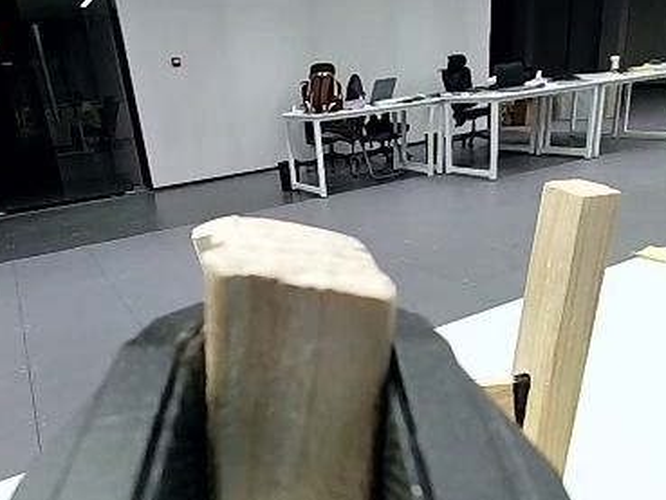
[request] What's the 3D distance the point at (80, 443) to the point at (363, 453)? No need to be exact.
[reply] About 3cm.
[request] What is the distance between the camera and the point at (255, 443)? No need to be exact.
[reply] About 7cm.
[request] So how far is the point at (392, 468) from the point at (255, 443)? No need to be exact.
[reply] About 2cm.
